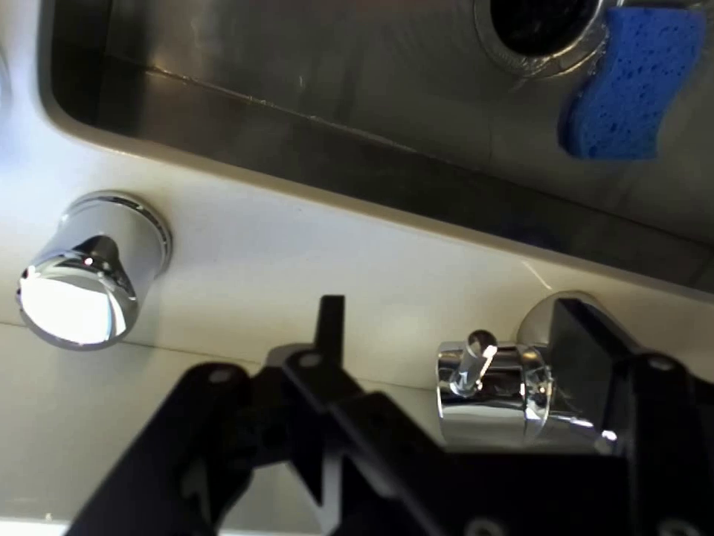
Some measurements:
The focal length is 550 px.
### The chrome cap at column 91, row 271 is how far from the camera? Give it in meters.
0.191 m.

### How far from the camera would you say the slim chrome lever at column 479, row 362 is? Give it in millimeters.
227 mm.

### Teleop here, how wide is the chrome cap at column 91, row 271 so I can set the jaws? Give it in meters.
0.039 m.

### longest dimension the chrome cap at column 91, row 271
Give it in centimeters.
6.9 cm.

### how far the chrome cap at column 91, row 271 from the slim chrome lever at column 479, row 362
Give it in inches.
6.1 in.

